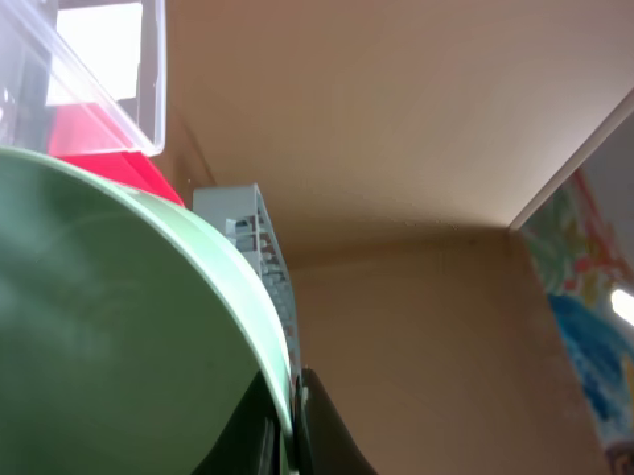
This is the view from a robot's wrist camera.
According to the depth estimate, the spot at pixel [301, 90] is 25.4 in from the camera.
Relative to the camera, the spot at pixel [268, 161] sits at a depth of 31.2 in.
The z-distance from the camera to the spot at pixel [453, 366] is 43.9 in.
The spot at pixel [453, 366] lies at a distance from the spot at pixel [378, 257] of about 13.7 in.
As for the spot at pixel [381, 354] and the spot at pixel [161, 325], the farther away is the spot at pixel [381, 354].
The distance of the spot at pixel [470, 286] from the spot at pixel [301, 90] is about 31.0 in.
